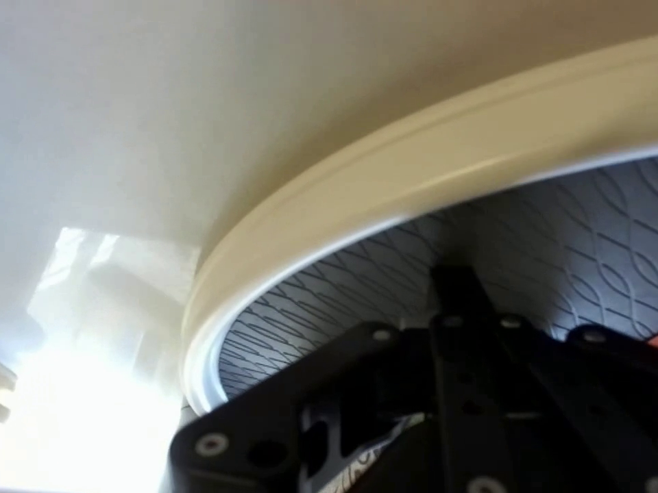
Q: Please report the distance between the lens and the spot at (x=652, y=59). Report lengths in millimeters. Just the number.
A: 100
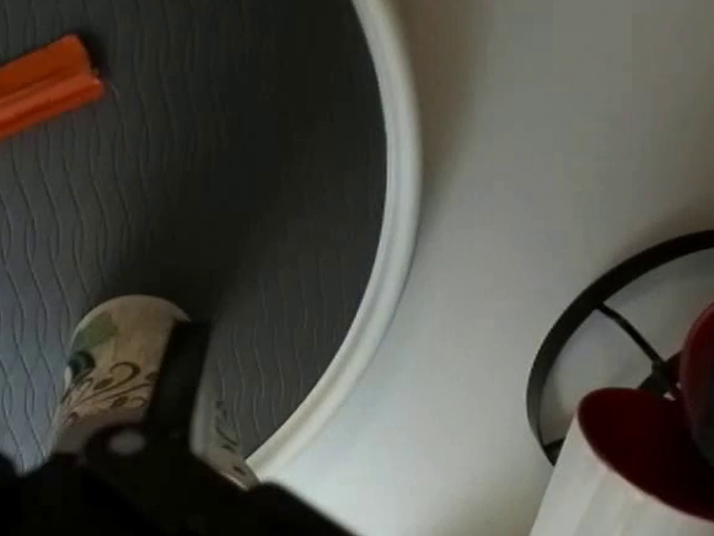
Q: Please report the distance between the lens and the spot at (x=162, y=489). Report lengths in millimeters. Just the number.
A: 104
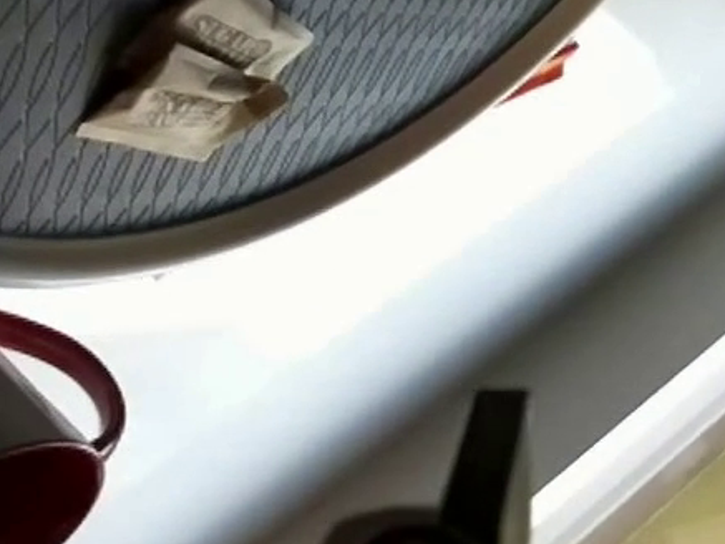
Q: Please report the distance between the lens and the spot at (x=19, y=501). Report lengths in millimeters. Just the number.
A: 422
